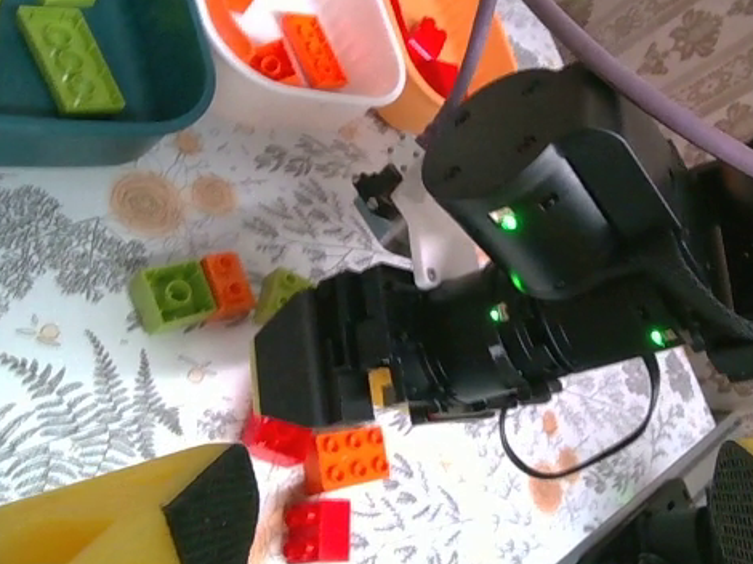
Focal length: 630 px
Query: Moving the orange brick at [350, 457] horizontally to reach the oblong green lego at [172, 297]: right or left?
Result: Left
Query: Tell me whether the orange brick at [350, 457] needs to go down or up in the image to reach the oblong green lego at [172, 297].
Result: Up
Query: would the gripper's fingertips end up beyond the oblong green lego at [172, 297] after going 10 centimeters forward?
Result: No
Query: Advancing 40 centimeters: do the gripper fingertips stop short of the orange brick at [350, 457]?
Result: No
